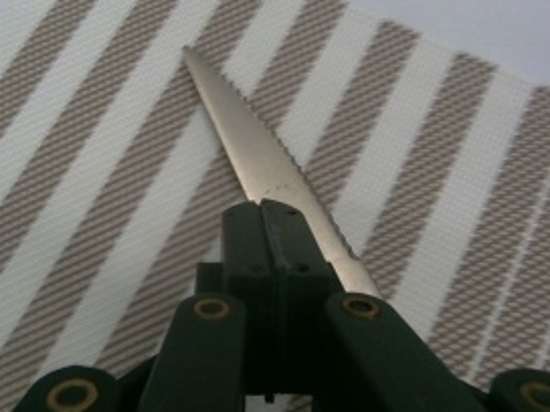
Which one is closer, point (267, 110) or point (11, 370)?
point (11, 370)

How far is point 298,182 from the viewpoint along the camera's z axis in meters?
0.10

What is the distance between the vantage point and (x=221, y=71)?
0.12m

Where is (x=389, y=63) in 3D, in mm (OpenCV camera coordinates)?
(31, -39, 127)

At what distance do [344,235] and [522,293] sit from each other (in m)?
0.04

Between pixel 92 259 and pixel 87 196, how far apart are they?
0.054 feet

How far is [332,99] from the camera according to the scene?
122 millimetres

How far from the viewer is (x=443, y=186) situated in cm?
11.8

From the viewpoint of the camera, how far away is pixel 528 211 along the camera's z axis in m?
0.12

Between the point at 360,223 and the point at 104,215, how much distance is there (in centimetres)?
6.5

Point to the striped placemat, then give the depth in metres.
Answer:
(41, 202), 0.108 metres

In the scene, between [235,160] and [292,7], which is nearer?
[235,160]

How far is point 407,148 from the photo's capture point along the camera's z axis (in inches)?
4.75

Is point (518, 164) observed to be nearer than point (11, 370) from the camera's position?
No

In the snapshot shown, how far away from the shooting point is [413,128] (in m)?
0.12

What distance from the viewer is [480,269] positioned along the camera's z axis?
0.11 m

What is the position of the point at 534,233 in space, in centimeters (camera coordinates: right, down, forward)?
(6.4, 0.7, 11.8)

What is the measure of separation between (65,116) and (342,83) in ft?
0.25

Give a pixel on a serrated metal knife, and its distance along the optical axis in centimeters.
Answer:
(249, 138), 10.7 centimeters
